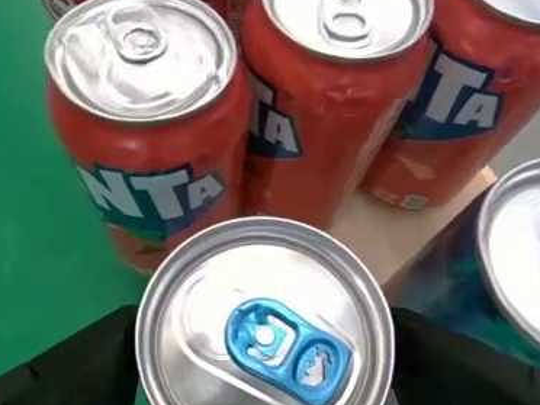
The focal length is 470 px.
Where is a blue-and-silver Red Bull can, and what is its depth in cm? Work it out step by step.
Pixel: (266, 325)
Endpoints: (137, 346), (392, 346)
Size in the image = 392 - 137 = 255 px
True size ~ 5.1 cm
Depth = focal length * true size / size in the image = 470 * 5.1 / 255 = 9.4 cm
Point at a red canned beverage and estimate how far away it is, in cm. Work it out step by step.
Pixel: (150, 89)
Endpoints: (72, 159), (244, 73)
Size in the image = sqrt((244 - 72)**2 + (159 - 73)**2) = 192 px
True size ~ 6.0 cm
Depth = focal length * true size / size in the image = 470 * 6.0 / 192 = 14.7 cm
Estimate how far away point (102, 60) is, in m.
0.14
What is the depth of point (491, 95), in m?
0.17
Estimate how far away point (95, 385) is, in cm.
7.6
